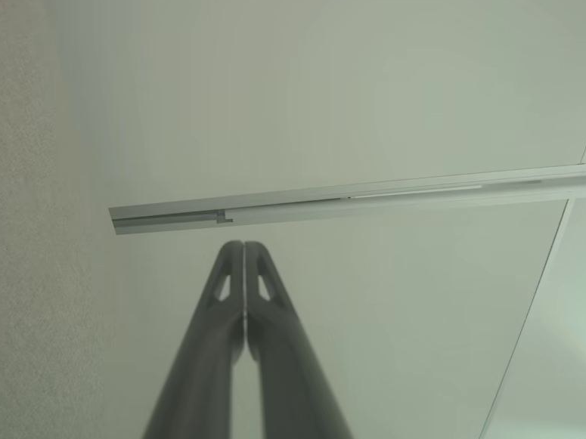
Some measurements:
Input: The spot at (498,194) vs the spot at (195,164): how much deeper into the scene is the first, in millimetres? Number only.
Output: 99
Input: Please report the distance between the lens and the spot at (8,270). (in millimetres) Number only.
Output: 213
Input: Distance of the spot at (42,122) from the lens, in millimetres? Number only.
Output: 272
